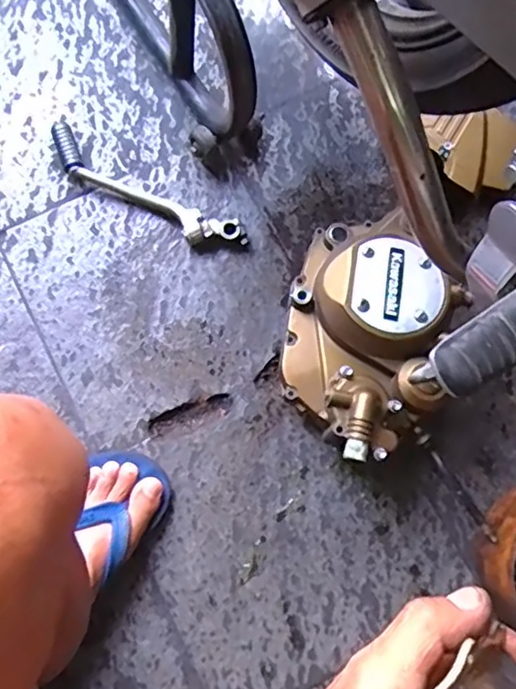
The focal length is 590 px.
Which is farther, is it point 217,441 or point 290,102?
point 290,102

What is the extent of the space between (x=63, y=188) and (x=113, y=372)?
0.235m

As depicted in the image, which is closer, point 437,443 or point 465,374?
point 465,374

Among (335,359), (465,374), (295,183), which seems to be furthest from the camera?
(295,183)

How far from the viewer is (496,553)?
0.594 m

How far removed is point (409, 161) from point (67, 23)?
585 mm

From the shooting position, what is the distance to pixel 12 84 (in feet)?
2.365

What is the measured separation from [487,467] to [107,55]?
0.682 m

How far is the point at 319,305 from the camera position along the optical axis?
0.622 meters

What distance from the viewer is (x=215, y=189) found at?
70.9 centimetres

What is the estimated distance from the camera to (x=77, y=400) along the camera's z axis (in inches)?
25.40

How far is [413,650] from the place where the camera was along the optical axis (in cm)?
23.5

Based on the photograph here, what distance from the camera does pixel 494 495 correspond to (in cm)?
65.8

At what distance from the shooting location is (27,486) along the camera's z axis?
22.1cm

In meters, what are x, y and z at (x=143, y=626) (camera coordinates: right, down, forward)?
(-0.117, 0.284, 0.606)

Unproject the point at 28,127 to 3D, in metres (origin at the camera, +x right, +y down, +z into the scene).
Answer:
(-0.285, -0.269, 0.704)

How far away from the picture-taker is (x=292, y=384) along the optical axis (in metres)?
0.628

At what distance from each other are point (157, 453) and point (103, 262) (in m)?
0.229

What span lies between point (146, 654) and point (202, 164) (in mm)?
545

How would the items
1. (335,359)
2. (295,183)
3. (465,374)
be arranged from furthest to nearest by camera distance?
1. (295,183)
2. (335,359)
3. (465,374)

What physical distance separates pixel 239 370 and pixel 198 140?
0.271 m

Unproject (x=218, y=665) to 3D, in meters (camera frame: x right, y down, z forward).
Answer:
(-0.041, 0.319, 0.604)
